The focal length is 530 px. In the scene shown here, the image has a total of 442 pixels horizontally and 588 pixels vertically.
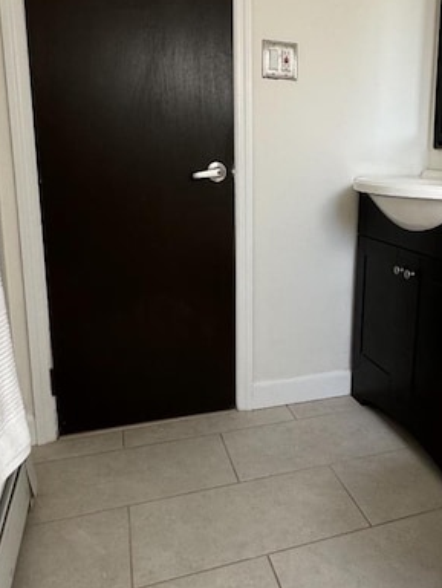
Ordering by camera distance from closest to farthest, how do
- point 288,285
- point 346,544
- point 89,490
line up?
point 346,544, point 89,490, point 288,285

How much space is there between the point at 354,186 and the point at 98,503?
1292 mm

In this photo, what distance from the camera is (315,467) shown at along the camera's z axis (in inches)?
65.2

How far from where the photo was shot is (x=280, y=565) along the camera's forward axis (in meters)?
1.29

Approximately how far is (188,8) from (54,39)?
1.37 ft

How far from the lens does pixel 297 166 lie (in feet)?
6.15

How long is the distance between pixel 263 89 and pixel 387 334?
946 mm

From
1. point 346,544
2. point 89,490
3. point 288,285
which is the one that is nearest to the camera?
point 346,544

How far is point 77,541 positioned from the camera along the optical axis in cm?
145

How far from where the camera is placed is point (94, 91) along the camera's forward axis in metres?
1.71

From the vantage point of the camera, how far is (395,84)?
187 cm

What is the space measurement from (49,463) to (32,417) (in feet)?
0.56

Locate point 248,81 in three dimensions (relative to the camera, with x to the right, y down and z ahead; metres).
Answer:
(0.10, -0.72, 1.75)

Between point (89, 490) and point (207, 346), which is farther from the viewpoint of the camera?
point (207, 346)

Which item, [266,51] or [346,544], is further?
[266,51]

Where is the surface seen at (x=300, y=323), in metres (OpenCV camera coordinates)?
(0.32, 0.11, 2.03)

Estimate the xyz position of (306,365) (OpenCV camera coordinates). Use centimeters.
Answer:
(35, 27, 208)

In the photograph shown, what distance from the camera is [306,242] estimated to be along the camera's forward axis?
1.96 metres

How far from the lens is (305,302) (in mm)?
2019

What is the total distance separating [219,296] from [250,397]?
1.35 ft

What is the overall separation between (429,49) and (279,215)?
2.85 ft

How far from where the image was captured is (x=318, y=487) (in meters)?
1.56

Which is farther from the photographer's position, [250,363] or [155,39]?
[250,363]
